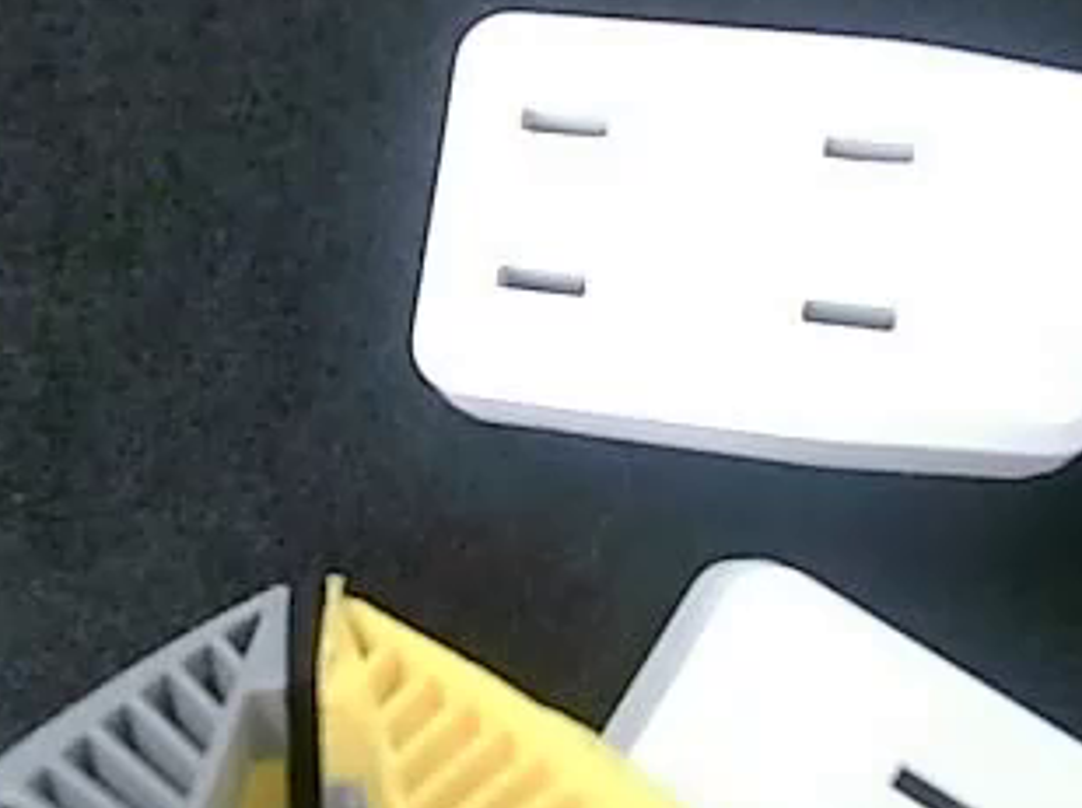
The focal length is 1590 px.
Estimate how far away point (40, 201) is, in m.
0.14
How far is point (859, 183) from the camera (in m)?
0.12
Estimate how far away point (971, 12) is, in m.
0.14
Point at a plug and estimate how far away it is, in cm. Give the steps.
Location: (747, 243)
Edge pixels: (799, 459), (851, 39)
Size in pixels = sqrt((851 - 799)^2 + (459 - 39)^2) = 423 px
Actual size ≈ 3.1 cm
Distance from the camera = focal length * actual size / size in pixels = 1590 * 3.1 / 423 = 11.7 cm
